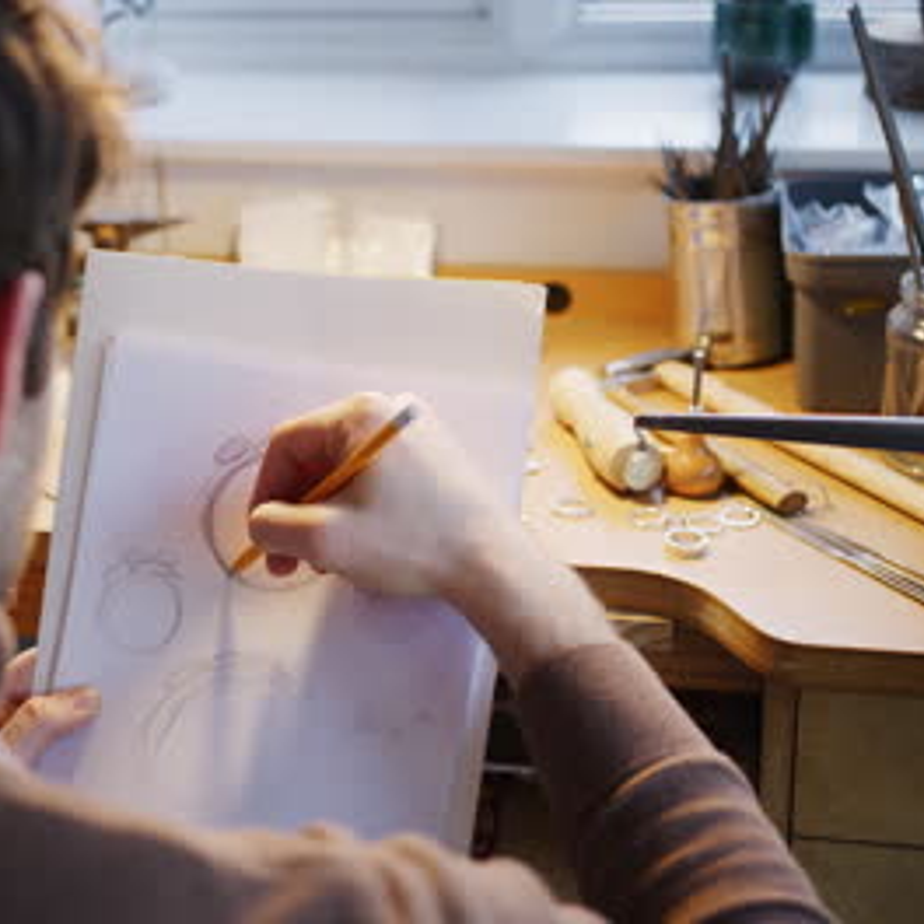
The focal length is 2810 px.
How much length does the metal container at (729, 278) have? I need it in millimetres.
113 mm.

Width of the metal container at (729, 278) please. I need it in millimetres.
73 mm.

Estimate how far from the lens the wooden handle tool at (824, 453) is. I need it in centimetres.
178.4 cm.

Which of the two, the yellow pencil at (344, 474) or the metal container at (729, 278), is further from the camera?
The metal container.

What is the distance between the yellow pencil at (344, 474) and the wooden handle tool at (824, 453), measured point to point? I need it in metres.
0.470 m.

